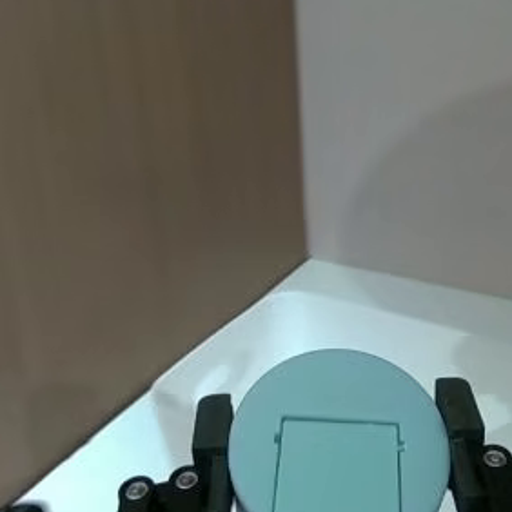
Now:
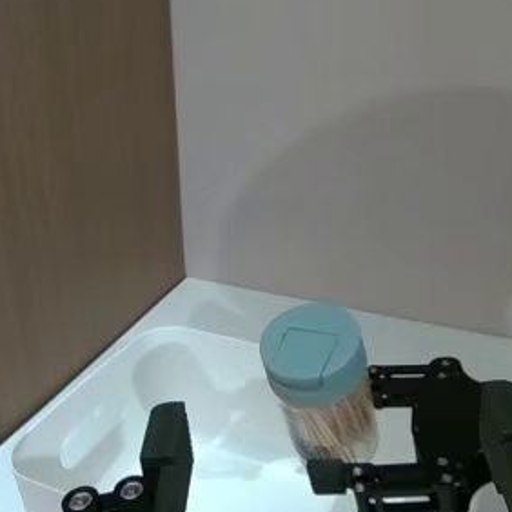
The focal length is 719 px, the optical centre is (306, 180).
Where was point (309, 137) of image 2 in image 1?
[426, 121]
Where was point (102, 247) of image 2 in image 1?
[232, 224]
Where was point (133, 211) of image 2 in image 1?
[260, 192]
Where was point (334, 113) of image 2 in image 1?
[451, 98]
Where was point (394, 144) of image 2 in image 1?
[511, 127]
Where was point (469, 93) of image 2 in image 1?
out of view
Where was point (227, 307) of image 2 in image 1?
[347, 286]
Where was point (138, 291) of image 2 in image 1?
[264, 268]
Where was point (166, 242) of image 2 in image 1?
[289, 223]
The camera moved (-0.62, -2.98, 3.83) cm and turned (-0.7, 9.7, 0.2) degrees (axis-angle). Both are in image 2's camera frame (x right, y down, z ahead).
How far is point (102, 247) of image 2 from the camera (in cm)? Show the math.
Same point in image 1: (232, 224)
Lens distortion: small
Without the rotation = (232, 224) rotated by (0.7, -9.7, -0.2) degrees = (106, 217)
Shift in y = 217 − 247 = -30 px
Pixels from centre = 217 − 180 = 37 px
Depth = (focal length × move down − pixels from centre × move ahead) / shift = (719 × (-2.98) − 37 × 3.83) / (-30) = (-2142.62 − 141.71) / (-30) = -2284.33 / (-30) = 76.1 cm
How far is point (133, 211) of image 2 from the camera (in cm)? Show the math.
Same point in image 1: (260, 192)
Lens distortion: small
Without the rotation = (260, 192) rotated by (0.7, -9.7, -0.2) degrees = (135, 184)
Shift in y = 184 − 211 = -27 px
Pixels from centre = 184 − 180 = 4 px
Depth = (focal length × move down − pixels from centre × move ahead) / shift = (719 × (-2.98) − 4 × 3.83) / (-27) = (-2142.62 − 15.32) / (-27) = -2157.94 / (-27) = 79.9 cm
